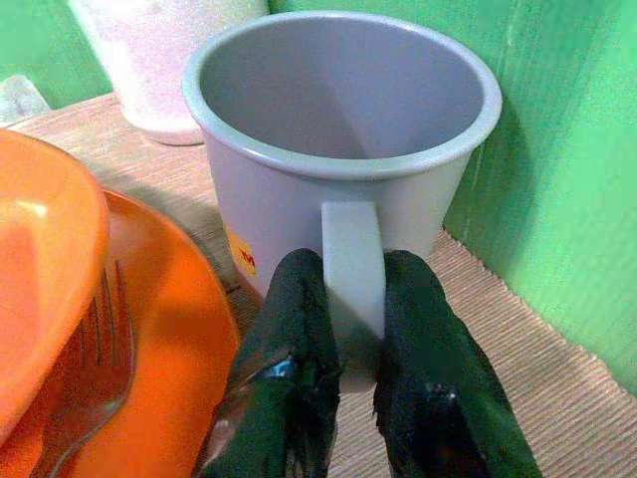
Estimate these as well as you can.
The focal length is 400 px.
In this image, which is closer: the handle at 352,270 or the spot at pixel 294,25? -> The handle at 352,270.
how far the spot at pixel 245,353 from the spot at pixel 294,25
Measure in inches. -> 4.6 inches.
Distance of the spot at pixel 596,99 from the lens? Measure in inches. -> 4.0 inches.
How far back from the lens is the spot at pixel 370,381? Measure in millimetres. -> 78 millimetres.
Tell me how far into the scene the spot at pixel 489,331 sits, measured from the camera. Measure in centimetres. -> 14.8 centimetres.
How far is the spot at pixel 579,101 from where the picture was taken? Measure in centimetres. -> 10.5 centimetres.
